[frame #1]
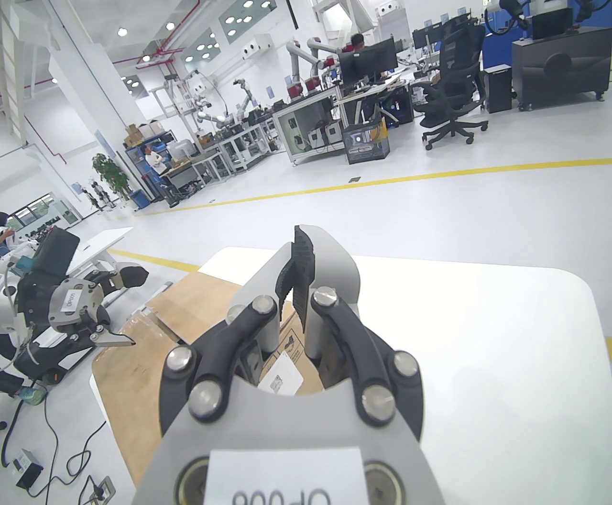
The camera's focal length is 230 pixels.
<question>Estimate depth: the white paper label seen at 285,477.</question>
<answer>4.1 centimetres</answer>
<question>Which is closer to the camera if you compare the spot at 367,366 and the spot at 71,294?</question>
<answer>the spot at 367,366</answer>
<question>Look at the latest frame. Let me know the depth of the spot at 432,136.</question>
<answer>222.9 centimetres</answer>
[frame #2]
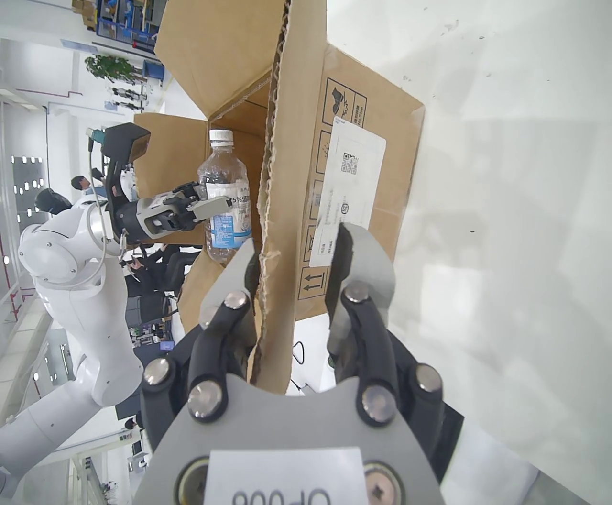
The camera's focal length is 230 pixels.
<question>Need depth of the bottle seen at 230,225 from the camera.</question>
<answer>31.6 centimetres</answer>
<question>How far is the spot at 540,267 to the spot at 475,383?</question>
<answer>13.4 centimetres</answer>
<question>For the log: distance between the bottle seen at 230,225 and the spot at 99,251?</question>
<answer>17.6 centimetres</answer>
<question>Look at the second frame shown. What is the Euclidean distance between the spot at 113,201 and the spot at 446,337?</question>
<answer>43.6 centimetres</answer>
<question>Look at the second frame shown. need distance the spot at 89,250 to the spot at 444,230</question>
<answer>43.7 centimetres</answer>
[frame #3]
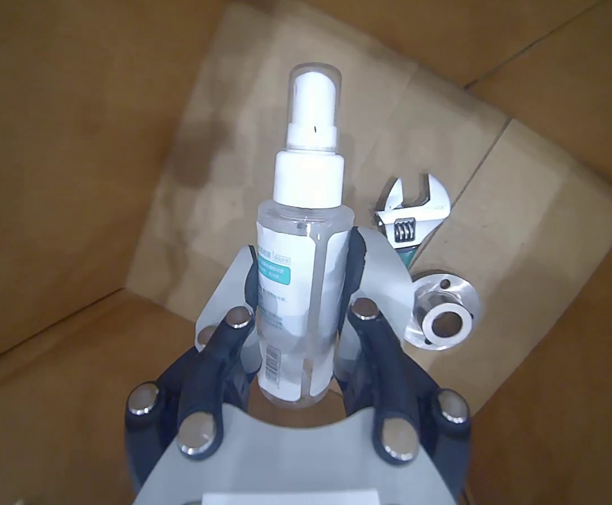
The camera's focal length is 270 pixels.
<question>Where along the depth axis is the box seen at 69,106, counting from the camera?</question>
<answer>8.9 centimetres</answer>
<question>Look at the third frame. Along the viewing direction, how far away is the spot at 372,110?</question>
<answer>15.2 centimetres</answer>
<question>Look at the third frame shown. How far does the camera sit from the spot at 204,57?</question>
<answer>14.6 centimetres</answer>
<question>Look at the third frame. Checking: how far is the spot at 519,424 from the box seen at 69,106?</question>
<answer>29.5 centimetres</answer>
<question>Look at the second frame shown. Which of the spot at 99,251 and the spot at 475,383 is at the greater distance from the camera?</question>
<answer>the spot at 99,251</answer>
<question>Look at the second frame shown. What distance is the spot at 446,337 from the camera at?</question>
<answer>24.2 centimetres</answer>
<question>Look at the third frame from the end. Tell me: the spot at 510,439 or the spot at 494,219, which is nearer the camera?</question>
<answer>the spot at 510,439</answer>
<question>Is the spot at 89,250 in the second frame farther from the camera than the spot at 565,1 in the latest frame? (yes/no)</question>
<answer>yes</answer>
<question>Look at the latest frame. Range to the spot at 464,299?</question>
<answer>17.4 centimetres</answer>
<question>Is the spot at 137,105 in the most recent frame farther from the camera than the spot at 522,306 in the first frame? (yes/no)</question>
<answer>no</answer>
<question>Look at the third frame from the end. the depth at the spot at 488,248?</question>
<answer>107.1 centimetres</answer>
